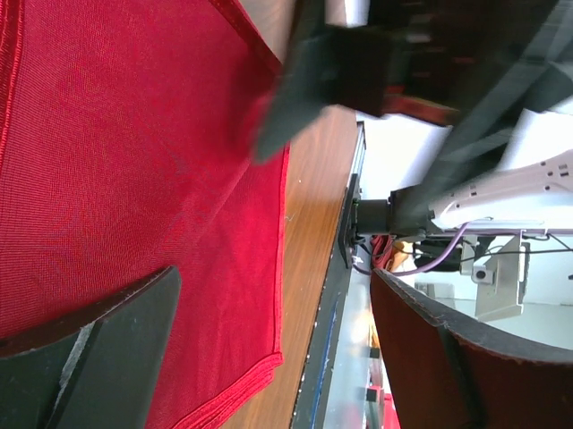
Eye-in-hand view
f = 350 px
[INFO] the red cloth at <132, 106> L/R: left
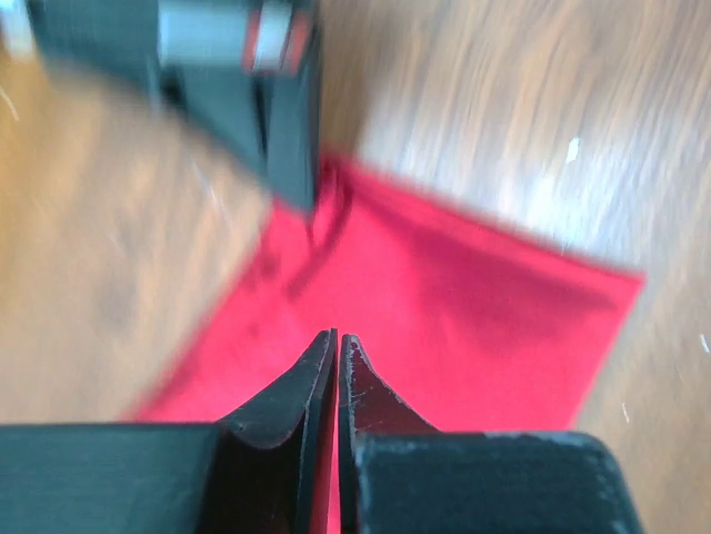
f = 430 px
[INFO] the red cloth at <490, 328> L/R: right
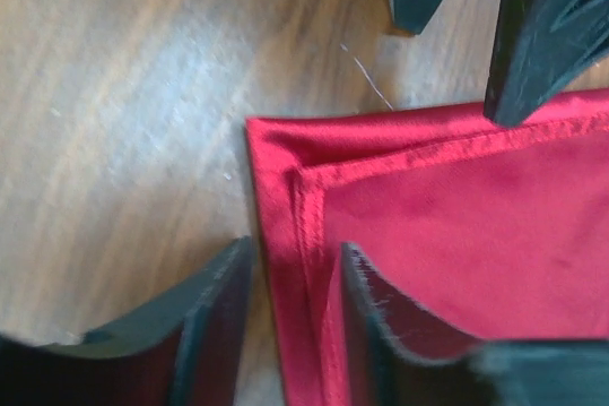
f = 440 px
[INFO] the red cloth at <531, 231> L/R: right
